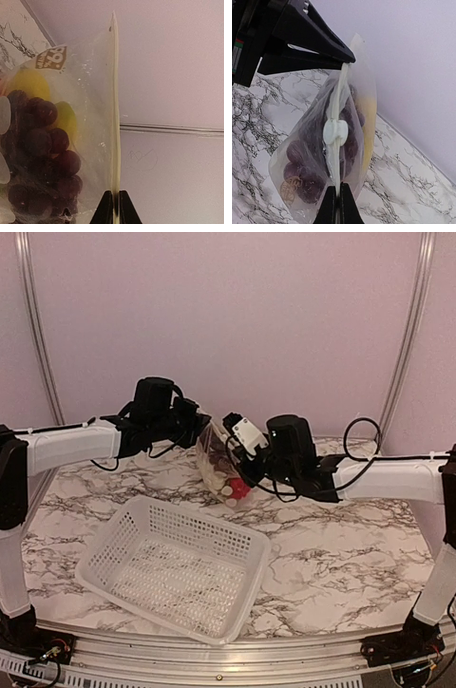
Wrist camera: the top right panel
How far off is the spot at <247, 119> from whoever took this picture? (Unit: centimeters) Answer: The spot at <247, 119> appears at a camera distance of 32.0 cm.
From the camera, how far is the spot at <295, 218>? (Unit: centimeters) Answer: Relative to the camera, the spot at <295, 218> sits at a depth of 22.9 cm.
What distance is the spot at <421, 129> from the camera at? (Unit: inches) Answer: The distance from the camera to the spot at <421, 129> is 17.5 in.
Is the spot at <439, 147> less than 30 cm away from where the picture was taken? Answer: No
